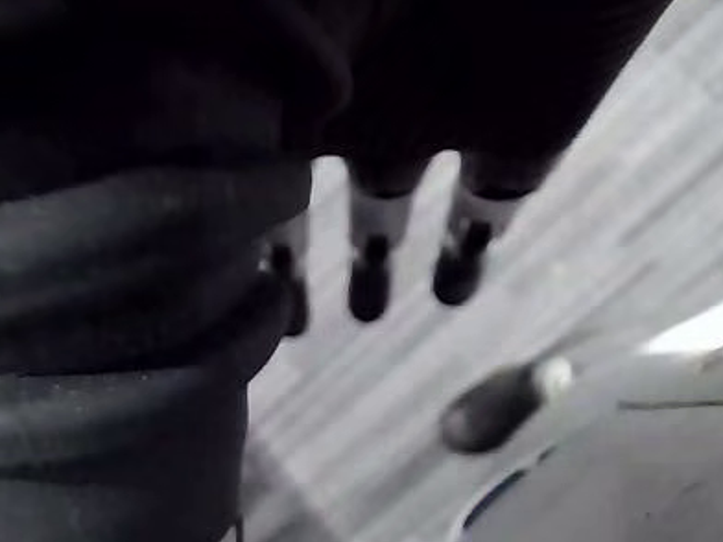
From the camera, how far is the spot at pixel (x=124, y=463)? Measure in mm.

58 mm or so.

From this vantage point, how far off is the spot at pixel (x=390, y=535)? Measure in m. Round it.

Close to 0.56 m.

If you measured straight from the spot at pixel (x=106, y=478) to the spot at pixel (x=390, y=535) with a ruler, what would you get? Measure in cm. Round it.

That's roughly 57 cm.

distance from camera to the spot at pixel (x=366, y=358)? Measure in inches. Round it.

Roughly 24 in from the viewpoint.

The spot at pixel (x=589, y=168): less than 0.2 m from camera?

No.

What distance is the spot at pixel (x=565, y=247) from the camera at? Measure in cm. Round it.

Approximately 56 cm.

